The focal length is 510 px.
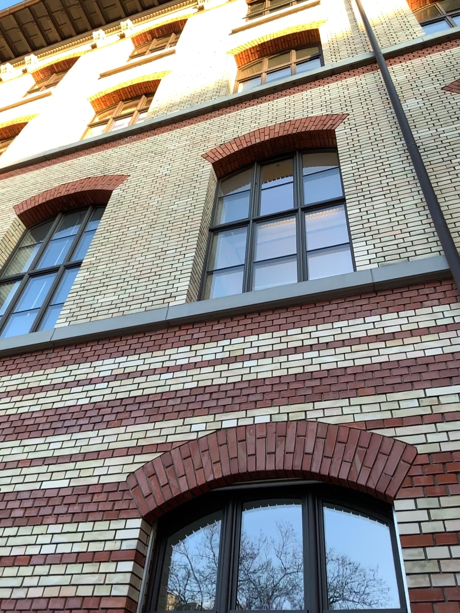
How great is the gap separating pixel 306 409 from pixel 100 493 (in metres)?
1.66

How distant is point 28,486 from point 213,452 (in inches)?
61.8

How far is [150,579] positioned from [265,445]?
4.06 ft

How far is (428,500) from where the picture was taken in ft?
9.94

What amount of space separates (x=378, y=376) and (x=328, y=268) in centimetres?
141

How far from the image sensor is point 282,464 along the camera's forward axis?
3541mm

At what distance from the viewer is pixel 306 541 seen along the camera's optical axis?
130 inches

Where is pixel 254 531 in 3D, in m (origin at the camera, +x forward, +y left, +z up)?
(4.59, -0.22, -2.08)

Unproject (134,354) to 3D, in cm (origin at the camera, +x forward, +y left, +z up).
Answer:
(482, 90, -51)

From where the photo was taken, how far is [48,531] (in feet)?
12.2

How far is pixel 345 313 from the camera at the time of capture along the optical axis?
14.1ft

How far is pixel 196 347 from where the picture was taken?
4.59 meters

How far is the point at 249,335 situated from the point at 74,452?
175cm

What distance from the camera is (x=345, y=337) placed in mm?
4125

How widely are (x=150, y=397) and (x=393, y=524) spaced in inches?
84.1

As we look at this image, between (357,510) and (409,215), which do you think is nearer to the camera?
(357,510)

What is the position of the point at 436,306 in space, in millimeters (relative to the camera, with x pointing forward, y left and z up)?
(3963, -1609, -46)

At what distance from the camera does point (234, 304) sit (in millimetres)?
4750

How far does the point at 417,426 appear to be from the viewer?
132 inches
